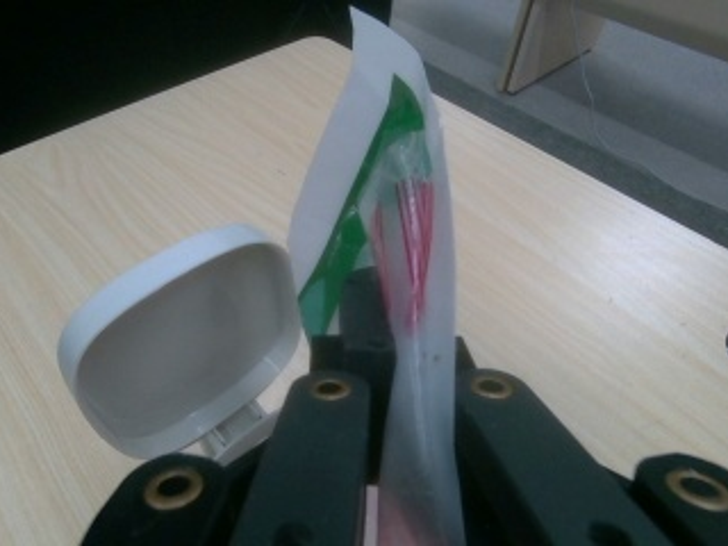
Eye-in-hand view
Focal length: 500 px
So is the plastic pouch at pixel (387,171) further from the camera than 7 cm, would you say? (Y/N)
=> Y
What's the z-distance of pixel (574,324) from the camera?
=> About 34.9 cm from the camera.
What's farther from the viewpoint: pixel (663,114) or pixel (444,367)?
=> Farther: pixel (663,114)
